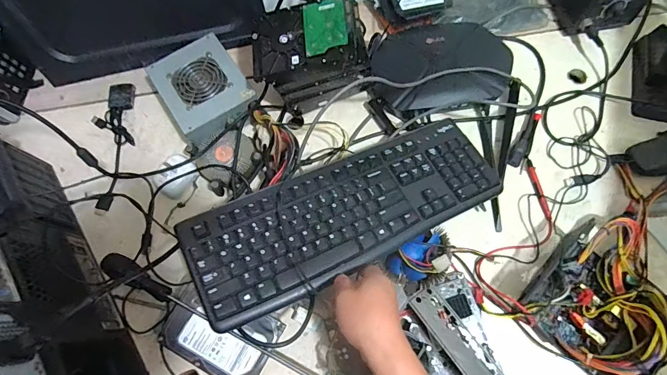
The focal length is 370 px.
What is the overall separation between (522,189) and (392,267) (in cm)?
24.8

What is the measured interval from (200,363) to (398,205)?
0.334m

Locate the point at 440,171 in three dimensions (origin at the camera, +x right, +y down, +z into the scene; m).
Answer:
(0.156, -0.022, 0.543)

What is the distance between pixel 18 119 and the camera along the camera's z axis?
655 mm

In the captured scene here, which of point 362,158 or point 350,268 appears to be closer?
point 350,268

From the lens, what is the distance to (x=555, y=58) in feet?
2.115

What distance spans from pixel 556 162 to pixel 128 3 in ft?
2.371

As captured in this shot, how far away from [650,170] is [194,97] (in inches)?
27.72

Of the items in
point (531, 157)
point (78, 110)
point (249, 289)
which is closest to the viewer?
point (249, 289)

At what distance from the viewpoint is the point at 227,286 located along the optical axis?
17.14 inches

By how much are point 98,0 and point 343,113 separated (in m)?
0.407

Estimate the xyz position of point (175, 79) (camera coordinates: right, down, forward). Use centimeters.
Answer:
(-24.4, -16.6, 59.4)

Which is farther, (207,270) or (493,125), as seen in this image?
(493,125)

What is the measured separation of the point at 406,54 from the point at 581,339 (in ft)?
1.666

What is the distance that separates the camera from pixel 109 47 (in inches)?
25.39

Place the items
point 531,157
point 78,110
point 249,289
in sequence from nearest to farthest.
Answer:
point 249,289
point 531,157
point 78,110

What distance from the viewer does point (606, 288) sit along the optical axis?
1.664 feet

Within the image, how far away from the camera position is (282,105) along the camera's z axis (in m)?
0.629

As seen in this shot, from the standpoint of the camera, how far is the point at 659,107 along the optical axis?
0.584 metres

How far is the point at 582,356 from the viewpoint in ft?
1.573

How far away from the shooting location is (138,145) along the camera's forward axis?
2.097ft

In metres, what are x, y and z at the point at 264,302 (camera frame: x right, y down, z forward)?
(-0.080, 0.134, 0.433)
